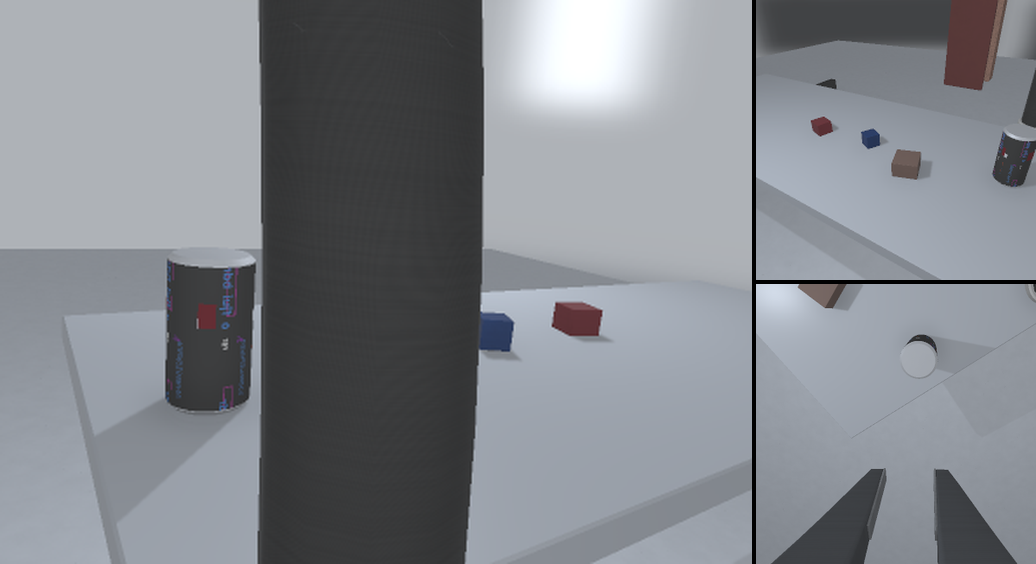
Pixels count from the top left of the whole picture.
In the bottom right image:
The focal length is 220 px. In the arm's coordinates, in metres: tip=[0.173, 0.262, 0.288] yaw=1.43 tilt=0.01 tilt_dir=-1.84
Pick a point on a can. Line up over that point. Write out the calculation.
Can: pixel (919, 356)
Spot straight below the gripper: (925, 362)
Gap right in the picture: about -0.009 m
Gap up in the picture: about 0.010 m
Picture right, in the arm's axes = (cos(yaw), sin(yaw)) = (cos(1.43), sin(1.43)) = (0.140, 0.990)
Picture up, in the arm's axes = (-sin(yaw), cos(yaw)) = (-0.990, 0.140)
Move = gap right * picture right + gap up * picture up = -0.009 * (0.140, 0.990) + 0.010 * (-0.990, 0.140) = (-0.011, -0.008) m
Goal = tip + move = (0.173, 0.262) + (-0.011, -0.008) = (0.162, 0.254) m
Distance to move = sqrt((-0.011)^2 + (-0.008)^2) = 0.014 m
Lined up already (within 0.02 m)? 0.014 < 0.02, so yes
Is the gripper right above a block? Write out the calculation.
Block: pixel (822, 285)
Spot straight below the gripper: (925, 362)
Gap right in the picture: about -0.196 m
Gap up in the picture: about 0.126 m
Picture right, in the arm's axes = (cos(yaw), sin(yaw)) = (cos(1.43), sin(1.43)) = (0.140, 0.990)
Picture up, in the arm's axes = (-sin(yaw), cos(yaw)) = (-0.990, 0.140)
Move = gap right * picture right + gap up * picture up = -0.196 * (0.140, 0.990) + 0.126 * (-0.990, 0.140) = (-0.152, -0.176) m
Goal = tip + move = (0.173, 0.262) + (-0.152, -0.176) = (0.021, 0.086) m
Distance to move = sqrt((-0.152)^2 + (-0.176)^2) = 0.233 m
Lined up (within 0.02 m)? 0.233 >= 0.02, so no
